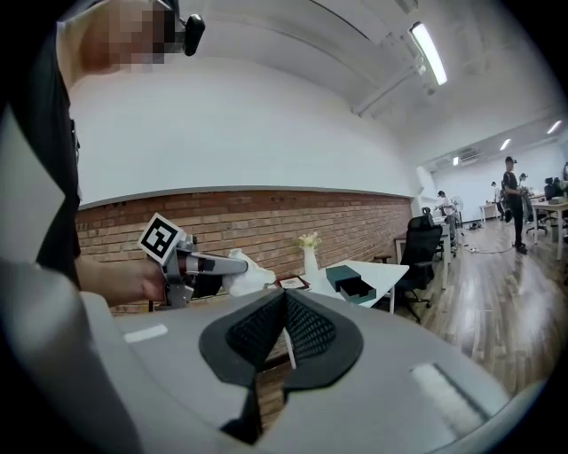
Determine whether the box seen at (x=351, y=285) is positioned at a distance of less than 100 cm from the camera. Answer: yep
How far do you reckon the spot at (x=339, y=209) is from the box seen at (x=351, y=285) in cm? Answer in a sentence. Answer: The direct distance between the spot at (x=339, y=209) and the box seen at (x=351, y=285) works out to 82.2 cm.
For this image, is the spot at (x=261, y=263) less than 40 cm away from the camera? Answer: nope
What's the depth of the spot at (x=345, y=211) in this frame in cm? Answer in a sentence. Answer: The estimated depth of the spot at (x=345, y=211) from the camera is 132.4 cm.
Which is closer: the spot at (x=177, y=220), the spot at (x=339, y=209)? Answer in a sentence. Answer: For the spot at (x=177, y=220) versus the spot at (x=339, y=209), closer to the camera is the spot at (x=177, y=220).
